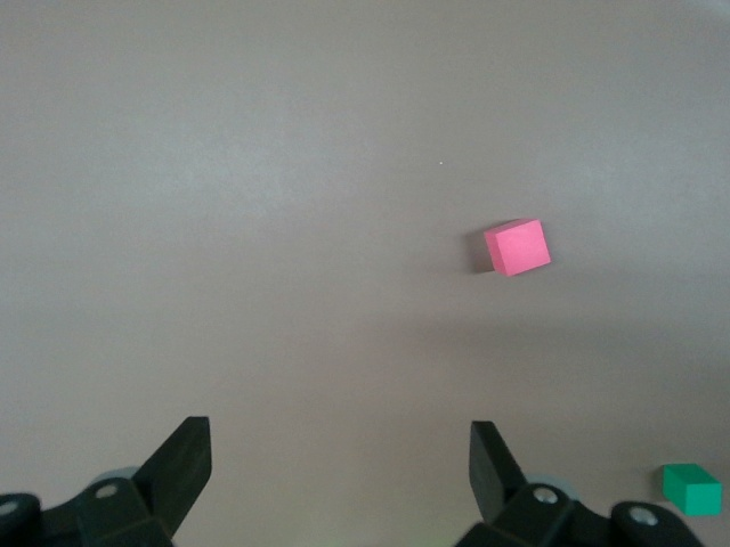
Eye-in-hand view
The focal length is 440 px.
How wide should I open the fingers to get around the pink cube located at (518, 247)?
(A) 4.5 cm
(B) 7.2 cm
B
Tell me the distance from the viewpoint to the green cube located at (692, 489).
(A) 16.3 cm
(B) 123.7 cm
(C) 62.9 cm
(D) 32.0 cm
C
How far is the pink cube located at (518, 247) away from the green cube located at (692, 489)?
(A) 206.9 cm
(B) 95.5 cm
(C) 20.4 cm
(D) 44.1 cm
D
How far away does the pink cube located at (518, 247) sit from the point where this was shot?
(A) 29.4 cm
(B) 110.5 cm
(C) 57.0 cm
C
